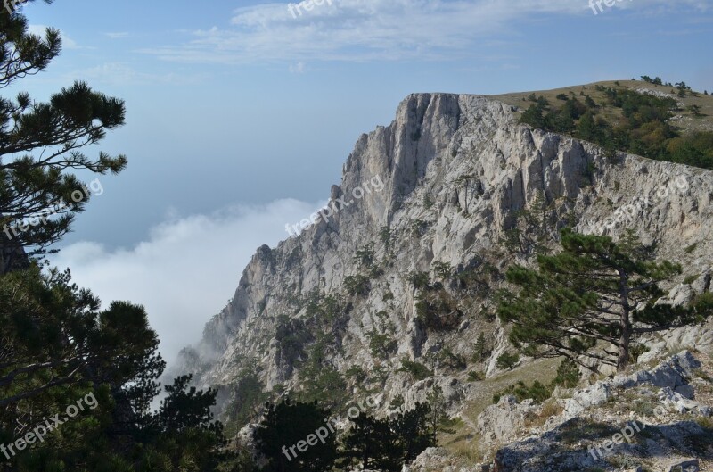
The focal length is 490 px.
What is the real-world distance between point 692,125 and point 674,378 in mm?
81641

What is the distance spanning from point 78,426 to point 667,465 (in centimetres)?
1263

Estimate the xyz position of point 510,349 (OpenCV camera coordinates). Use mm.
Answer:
(18330, 13495, 58281)

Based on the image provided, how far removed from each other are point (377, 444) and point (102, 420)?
1721cm

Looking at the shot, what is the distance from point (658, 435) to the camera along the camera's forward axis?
11758 millimetres

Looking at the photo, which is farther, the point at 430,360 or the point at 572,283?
the point at 430,360

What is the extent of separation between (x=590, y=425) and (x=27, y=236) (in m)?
15.2

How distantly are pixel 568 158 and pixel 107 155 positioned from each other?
75997 millimetres

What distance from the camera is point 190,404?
2562 centimetres

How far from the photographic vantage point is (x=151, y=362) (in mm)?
25719

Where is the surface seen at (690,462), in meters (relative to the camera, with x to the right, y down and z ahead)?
(7.14, 4.84, 10.46)

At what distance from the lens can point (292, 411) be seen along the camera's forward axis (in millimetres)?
25219

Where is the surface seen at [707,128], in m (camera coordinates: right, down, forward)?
(55.38, -17.03, 77.19)

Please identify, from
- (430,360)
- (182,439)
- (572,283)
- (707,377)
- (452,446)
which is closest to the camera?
(182,439)

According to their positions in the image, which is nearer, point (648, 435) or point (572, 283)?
point (648, 435)

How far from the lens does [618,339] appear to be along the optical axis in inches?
835

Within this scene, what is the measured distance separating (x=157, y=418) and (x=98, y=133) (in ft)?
56.6

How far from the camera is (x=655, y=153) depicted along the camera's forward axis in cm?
6931

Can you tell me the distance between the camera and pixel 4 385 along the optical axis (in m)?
10.4

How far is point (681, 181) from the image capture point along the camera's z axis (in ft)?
193

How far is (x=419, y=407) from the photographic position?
30.9 metres

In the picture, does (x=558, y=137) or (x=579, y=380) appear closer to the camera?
(x=579, y=380)

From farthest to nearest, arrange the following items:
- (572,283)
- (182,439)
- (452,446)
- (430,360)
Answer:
(430,360)
(452,446)
(572,283)
(182,439)
